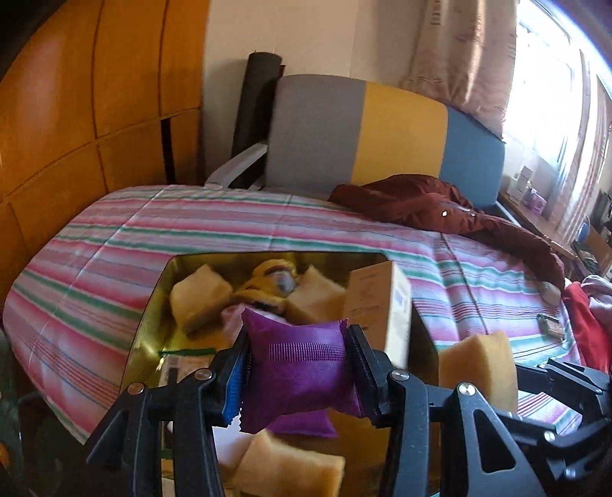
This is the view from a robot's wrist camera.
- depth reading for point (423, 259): 37.5 centimeters
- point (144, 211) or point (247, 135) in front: point (144, 211)
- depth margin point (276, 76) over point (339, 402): 73.8 centimeters
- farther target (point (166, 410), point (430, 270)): point (430, 270)
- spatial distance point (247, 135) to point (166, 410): 112.1 centimeters
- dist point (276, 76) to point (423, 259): 103.8 centimeters
